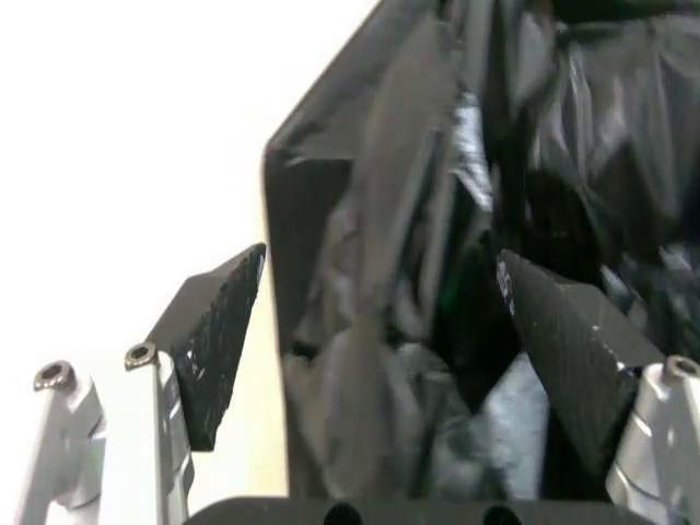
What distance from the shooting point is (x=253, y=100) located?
22.6 centimetres

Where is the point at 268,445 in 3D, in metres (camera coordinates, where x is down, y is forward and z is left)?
(0.115, 0.302, 0.066)

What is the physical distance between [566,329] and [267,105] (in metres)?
0.195

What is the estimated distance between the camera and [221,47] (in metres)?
0.214

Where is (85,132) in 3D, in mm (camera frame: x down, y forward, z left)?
(-59, 208, 154)

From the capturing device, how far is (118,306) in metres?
0.241

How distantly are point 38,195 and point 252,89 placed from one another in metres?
0.135

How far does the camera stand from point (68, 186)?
0.702 feet

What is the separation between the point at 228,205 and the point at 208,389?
0.523ft

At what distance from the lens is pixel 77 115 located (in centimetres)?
20.5

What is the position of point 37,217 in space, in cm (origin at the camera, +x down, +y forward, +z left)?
(-2.2, 21.4, 18.7)

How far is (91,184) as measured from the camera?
217 millimetres

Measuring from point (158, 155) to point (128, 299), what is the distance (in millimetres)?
78

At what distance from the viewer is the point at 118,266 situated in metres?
0.234

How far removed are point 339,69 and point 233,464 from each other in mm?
248

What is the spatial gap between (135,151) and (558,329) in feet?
0.764

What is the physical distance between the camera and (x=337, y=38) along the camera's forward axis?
0.752ft

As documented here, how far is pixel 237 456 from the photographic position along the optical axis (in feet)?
0.979
